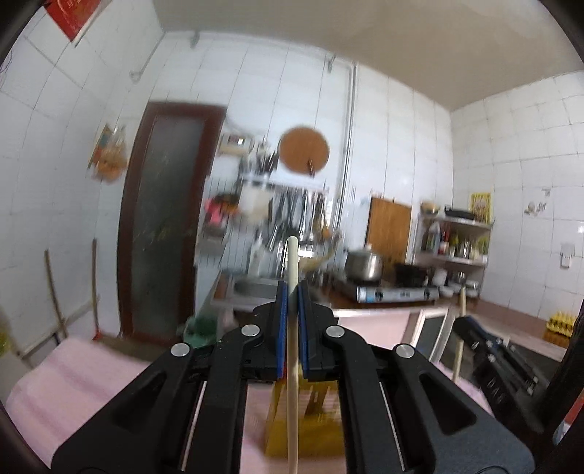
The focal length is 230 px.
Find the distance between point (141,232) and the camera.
I'd say 1347 millimetres.
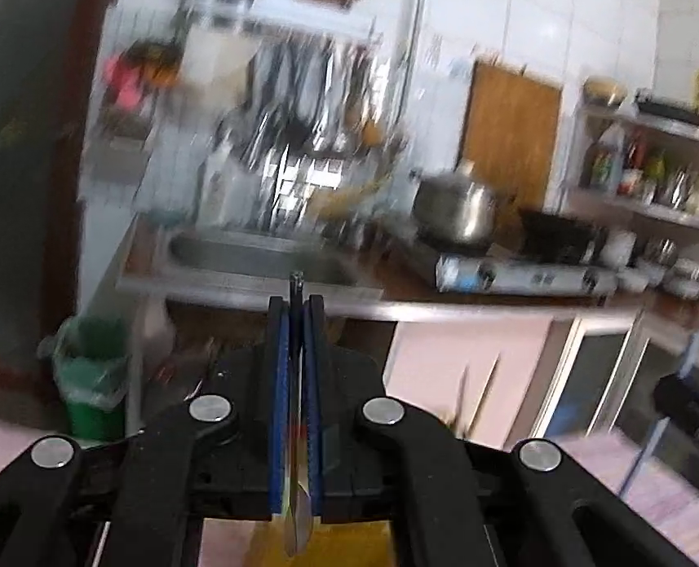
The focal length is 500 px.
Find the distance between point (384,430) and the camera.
I'd say 77 millimetres.
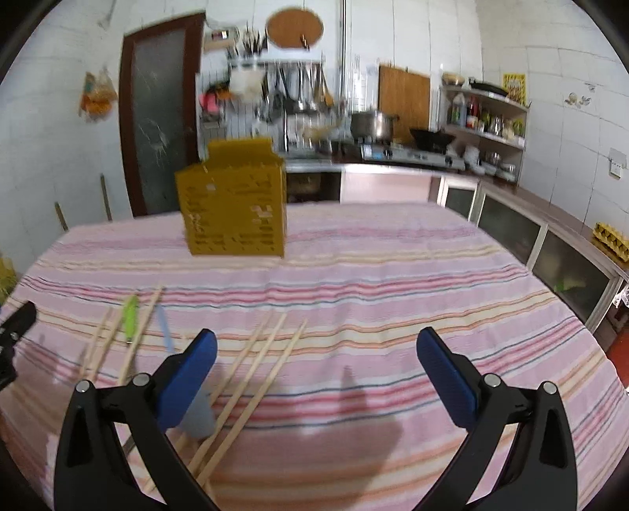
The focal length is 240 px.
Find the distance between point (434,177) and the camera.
I'd say 1215 millimetres.
